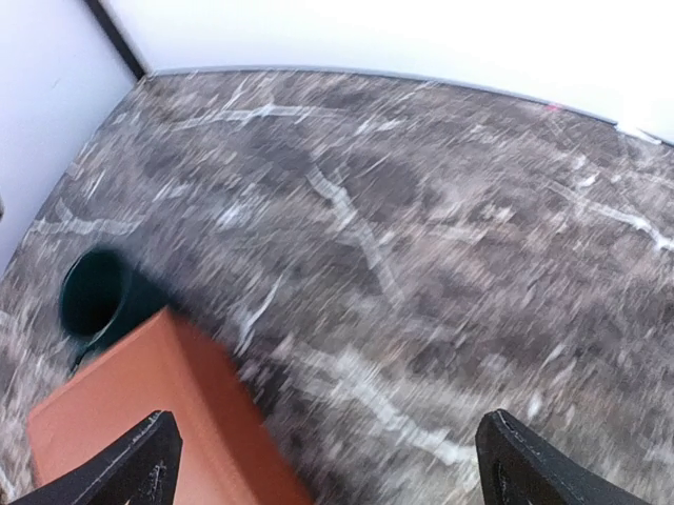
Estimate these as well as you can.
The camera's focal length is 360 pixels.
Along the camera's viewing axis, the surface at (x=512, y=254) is 275 millimeters out.
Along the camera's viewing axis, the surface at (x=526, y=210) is 290 millimeters out.
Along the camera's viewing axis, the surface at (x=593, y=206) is 276 millimeters out.
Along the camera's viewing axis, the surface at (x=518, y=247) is 276 millimeters out.
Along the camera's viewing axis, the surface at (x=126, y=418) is 187 millimeters out.
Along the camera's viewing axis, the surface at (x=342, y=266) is 304 millimeters out.
